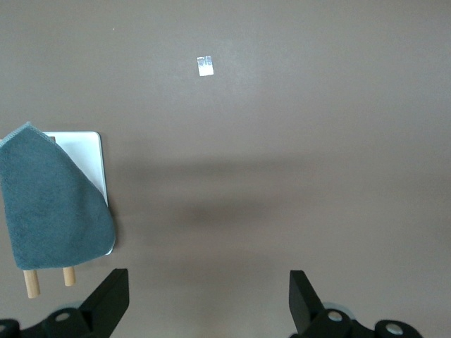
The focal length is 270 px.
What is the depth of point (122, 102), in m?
0.48
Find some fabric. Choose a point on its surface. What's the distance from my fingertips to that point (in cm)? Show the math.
Where the fingertips would meet: pixel (210, 275), depth ≈ 16.4 cm
Fabric: pixel (60, 224), depth ≈ 41.1 cm
Forward = object depth − fingertip depth = 41.1 − 16.4 = 24.7 cm
Right of the fingertips ≈ -24.3 cm
Down from the fingertips ≈ 1.8 cm
Distance = √(forward² + right² + down²) = √(24.7² + (-24.3)² + 1.8²) = 34.7 cm
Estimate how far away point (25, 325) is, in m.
0.57
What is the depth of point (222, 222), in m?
0.53
